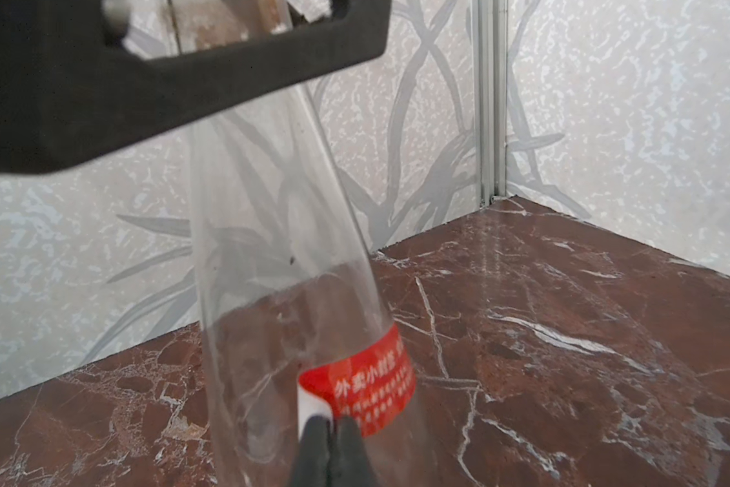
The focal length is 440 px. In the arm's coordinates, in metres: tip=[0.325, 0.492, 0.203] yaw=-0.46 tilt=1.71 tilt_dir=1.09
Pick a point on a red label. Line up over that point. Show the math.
Red label: pixel (372, 385)
Where the gripper would land: (330, 433)
Error right in the picture: about 0.010 m
Error up in the picture: about 0.016 m
Picture right, in the arm's axes = (cos(yaw), sin(yaw)) = (cos(-0.46), sin(-0.46)) = (0.896, -0.444)
Picture up, in the arm's axes = (-sin(yaw), cos(yaw)) = (0.444, 0.896)
Move = error right * picture right + error up * picture up = 0.010 * (0.896, -0.444) + 0.016 * (0.444, 0.896) = (0.016, 0.010) m
Target = tip + move = (0.325, 0.492) + (0.016, 0.010) = (0.341, 0.502) m
Distance to move = sqrt(0.016^2 + 0.010^2) = 0.019 m
Lined up before the move (within 0.02 m)? 0.019 < 0.02, so yes
